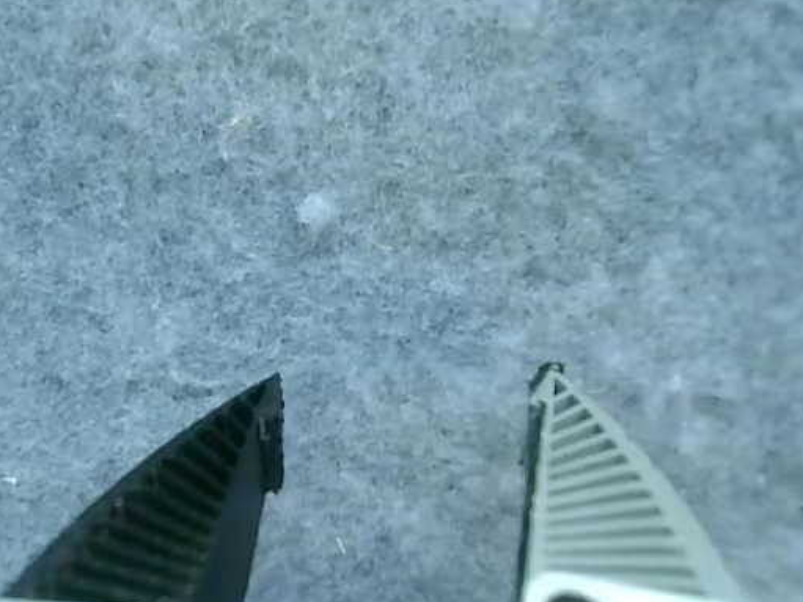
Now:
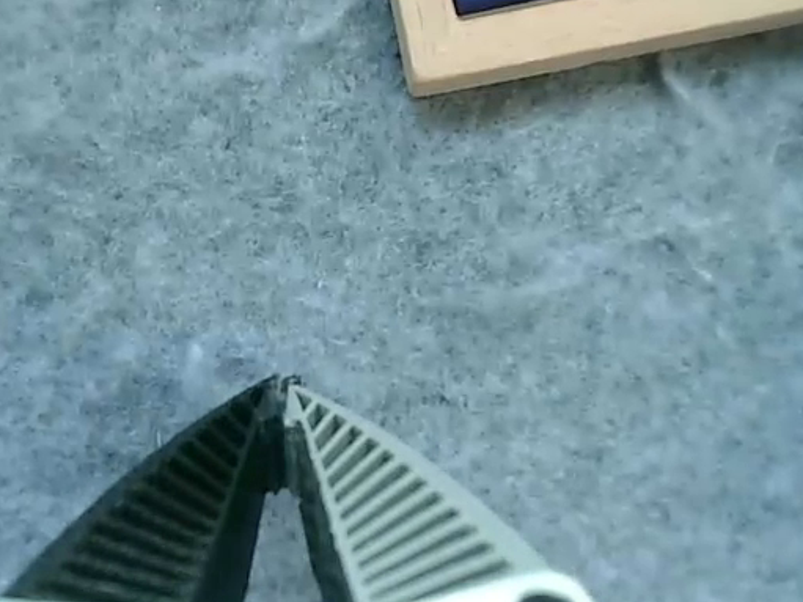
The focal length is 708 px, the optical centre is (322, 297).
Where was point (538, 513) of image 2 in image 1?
out of view
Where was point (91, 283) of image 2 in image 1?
[592, 277]
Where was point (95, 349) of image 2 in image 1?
[574, 341]
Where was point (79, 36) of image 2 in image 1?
[666, 20]
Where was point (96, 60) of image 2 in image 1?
[676, 50]
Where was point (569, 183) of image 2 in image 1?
out of view
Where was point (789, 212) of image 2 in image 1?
out of view
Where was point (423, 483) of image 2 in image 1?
on the gripper
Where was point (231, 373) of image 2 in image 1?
[703, 408]
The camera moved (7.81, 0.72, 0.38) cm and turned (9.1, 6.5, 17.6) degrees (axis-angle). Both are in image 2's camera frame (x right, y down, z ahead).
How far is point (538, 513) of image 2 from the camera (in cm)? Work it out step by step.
Same point in image 1: out of view, so can't triangulate
Estimated depth ≈ 12.8 cm
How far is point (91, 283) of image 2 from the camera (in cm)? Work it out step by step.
Same point in image 1: (592, 277)
Lens distortion: small
Corrected for the turn = (592, 277) rotated by (-9.1, -6.5, -17.6) degrees = (503, 321)
Disparity in x = 503 - 91 = 412 px
Pixels from centre = 503 - 322 = 181 px
Depth = (focal length · move right - pixels from centre · move ahead) / disparity = (708 · 7.81 - 181 · 0.38) / 412 = (5529.48 - 68.78) / 412 = 5460.7 / 412 = 13.3 cm
